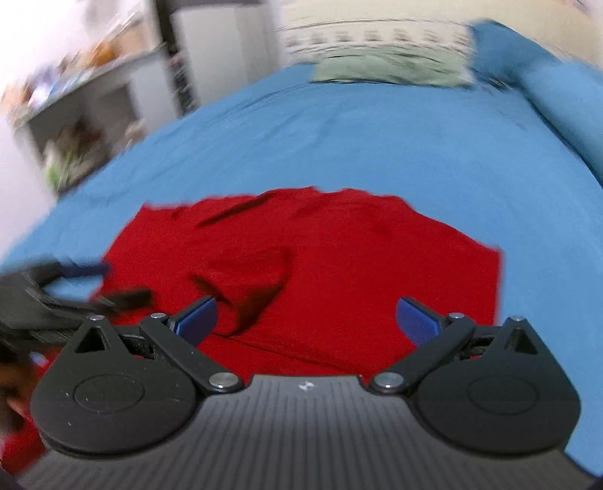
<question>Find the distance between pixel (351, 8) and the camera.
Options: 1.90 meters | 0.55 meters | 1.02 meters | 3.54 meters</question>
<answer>1.02 meters</answer>
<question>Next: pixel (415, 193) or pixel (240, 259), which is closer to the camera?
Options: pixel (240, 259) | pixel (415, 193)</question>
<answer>pixel (240, 259)</answer>
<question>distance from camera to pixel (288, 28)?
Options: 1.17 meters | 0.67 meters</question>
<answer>1.17 meters</answer>
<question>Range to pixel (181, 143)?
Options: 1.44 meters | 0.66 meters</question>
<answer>0.66 meters</answer>
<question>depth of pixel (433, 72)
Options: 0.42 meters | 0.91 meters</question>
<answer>0.91 meters</answer>
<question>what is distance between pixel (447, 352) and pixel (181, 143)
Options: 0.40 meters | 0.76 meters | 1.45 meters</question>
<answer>0.76 meters</answer>
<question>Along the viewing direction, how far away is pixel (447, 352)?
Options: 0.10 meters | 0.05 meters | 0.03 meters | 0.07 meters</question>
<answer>0.07 meters</answer>
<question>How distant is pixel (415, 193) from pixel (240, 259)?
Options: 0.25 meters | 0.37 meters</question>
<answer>0.25 meters</answer>
